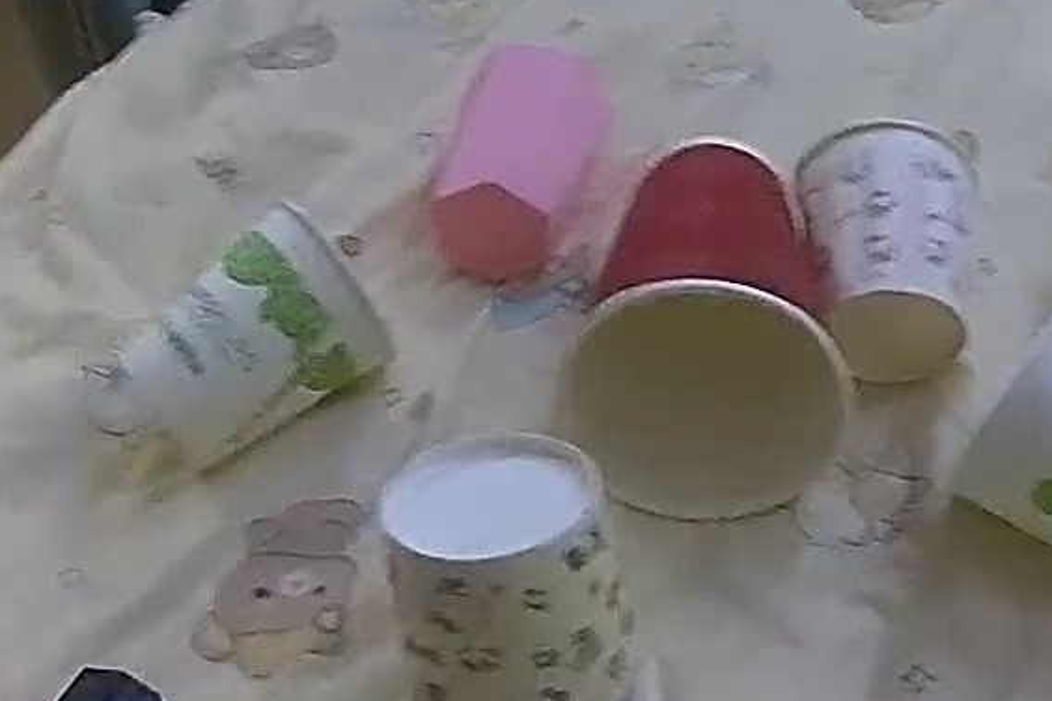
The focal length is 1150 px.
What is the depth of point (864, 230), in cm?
37.3
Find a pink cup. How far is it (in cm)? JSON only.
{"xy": [512, 185], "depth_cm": 43.3}
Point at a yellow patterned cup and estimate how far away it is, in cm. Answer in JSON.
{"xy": [517, 625], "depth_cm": 25.4}
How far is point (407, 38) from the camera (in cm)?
59.0
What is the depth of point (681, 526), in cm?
35.0
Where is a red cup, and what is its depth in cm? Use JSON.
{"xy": [715, 351], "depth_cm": 32.3}
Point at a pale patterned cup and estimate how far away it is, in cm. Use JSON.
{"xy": [886, 241], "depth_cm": 36.9}
